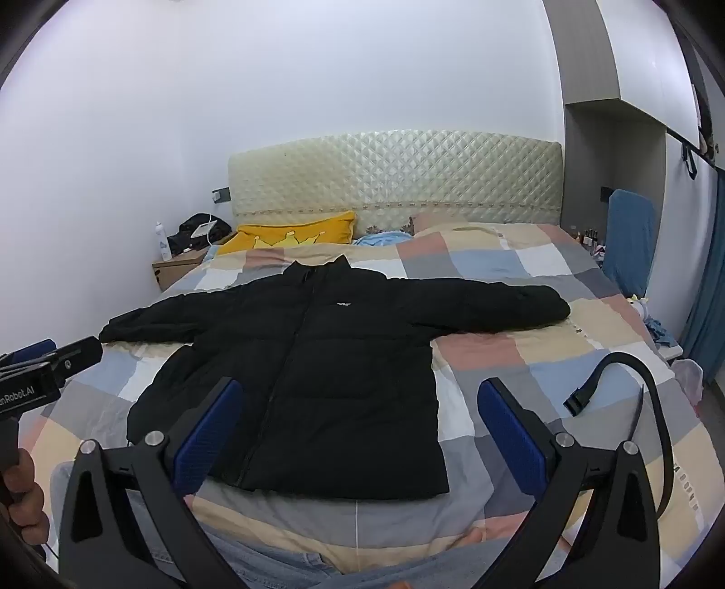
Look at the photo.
point [501, 108] observed depth: 101 centimeters
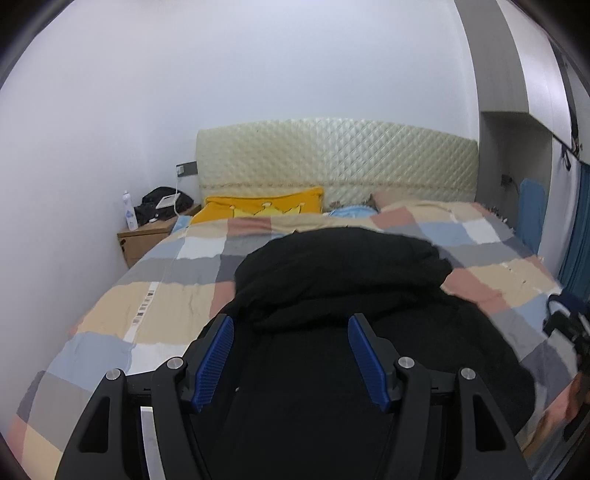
point [302, 180] observed depth: 117 centimeters
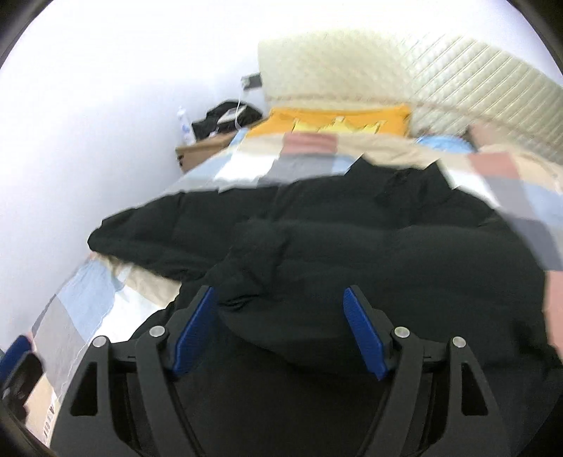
point [159, 319] observed depth: 23 centimeters
